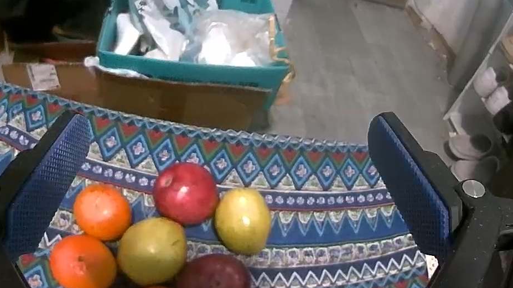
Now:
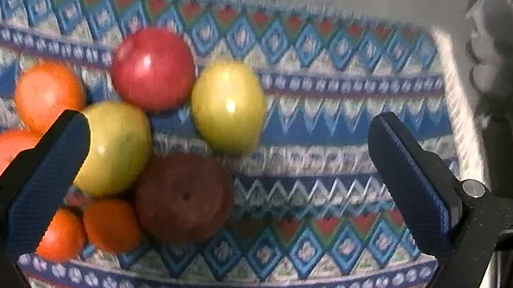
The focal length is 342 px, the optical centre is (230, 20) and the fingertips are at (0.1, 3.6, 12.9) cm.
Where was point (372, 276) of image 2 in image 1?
out of view
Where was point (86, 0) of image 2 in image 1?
[123, 133]
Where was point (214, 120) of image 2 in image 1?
[235, 230]
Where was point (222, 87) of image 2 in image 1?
[240, 207]
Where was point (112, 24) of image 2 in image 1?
[146, 154]
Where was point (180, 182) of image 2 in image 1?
[213, 273]
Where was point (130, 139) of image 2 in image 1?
[174, 244]
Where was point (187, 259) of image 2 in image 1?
out of view
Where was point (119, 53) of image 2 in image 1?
[160, 182]
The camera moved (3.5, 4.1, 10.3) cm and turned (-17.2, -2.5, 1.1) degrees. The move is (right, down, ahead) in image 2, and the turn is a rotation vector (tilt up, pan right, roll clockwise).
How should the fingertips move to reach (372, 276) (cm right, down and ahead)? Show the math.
Match in image 1: out of view, so can't triangulate
Depth ≈ 21.9 cm
Right of the camera ≈ 12.6 cm
Down from the camera ≈ 22.7 cm
From the fingertips = (right, down, depth) - fingertips = (12.6, 22.7, 21.9) - (0.1, 3.6, 12.9) = (12.5, 19.1, 9.0) cm
Between the fingers? no
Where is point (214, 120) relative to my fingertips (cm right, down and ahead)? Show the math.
Match in image 1: (235, 230)
Lens distortion: too large to triangulate
Depth ≈ 25.5 cm
Right of the camera ≈ -1.2 cm
Down from the camera ≈ 7.7 cm
From the fingertips = (right, down, depth) - fingertips = (-1.2, 7.7, 25.5) - (0.1, 3.6, 12.9) = (-1.3, 4.1, 12.6) cm
Between the fingers? no
